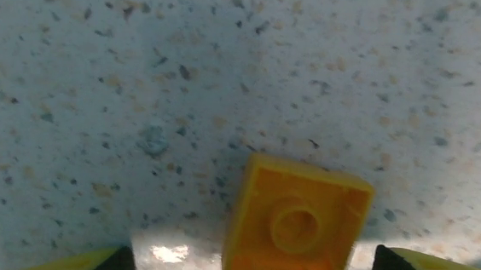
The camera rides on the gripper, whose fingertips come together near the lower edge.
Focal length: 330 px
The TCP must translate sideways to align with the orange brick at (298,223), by 1cm to the right.
